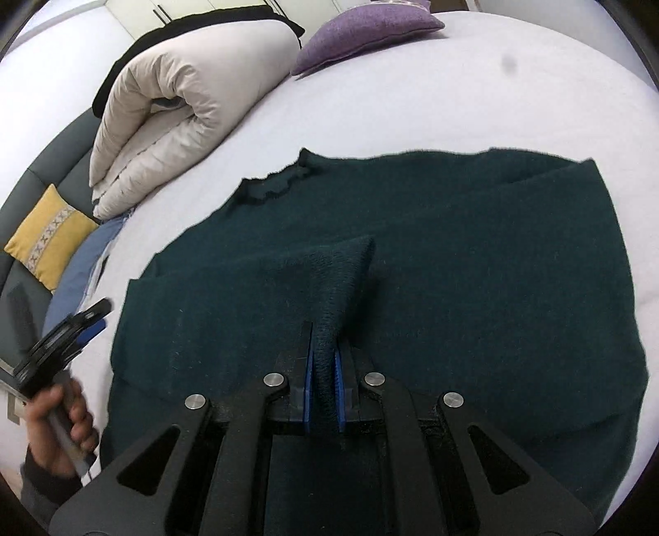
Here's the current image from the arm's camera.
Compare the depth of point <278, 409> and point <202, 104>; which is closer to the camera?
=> Point <278, 409>.
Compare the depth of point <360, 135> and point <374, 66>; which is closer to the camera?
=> Point <360, 135>.
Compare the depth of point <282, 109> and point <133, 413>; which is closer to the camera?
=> Point <133, 413>.
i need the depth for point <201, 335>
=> 18.9 cm.
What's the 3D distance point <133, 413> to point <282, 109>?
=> 55.7 cm.
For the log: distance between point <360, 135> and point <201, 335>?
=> 25.3 cm.
